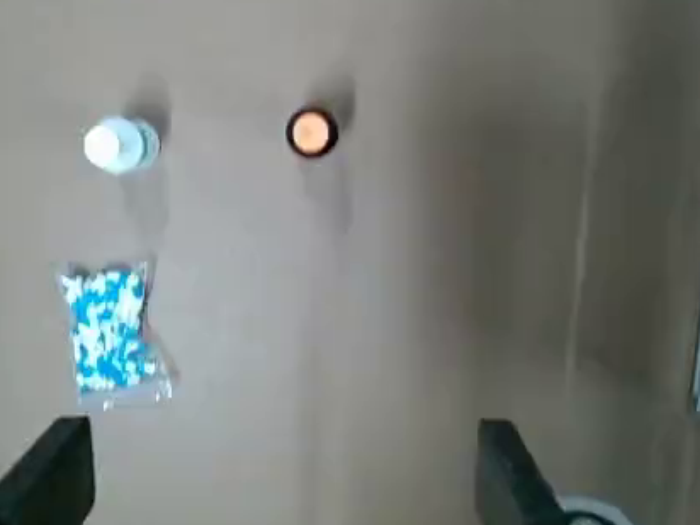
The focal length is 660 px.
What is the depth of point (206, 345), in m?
0.652
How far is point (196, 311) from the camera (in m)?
0.648
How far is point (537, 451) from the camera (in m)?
0.662
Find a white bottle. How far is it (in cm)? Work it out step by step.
Position in the image: (121, 146)
Endpoints: (122, 116), (122, 174)
Span in the image = 174 − 116 = 58 px
Physical span ≈ 4.9 cm
Depth = focal length × physical span / span in the image = 660 × 4.9 / 58 = 55.8 cm
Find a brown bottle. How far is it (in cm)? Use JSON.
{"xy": [310, 131], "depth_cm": 53.1}
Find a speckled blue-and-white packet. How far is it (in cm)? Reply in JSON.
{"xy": [111, 332], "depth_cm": 64.1}
